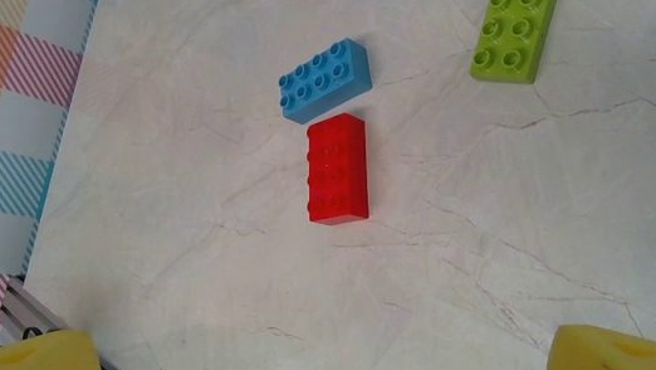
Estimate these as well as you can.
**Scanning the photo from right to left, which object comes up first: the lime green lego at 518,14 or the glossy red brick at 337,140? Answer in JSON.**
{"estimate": "the lime green lego"}

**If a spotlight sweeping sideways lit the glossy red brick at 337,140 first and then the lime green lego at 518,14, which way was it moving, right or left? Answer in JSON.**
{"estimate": "right"}

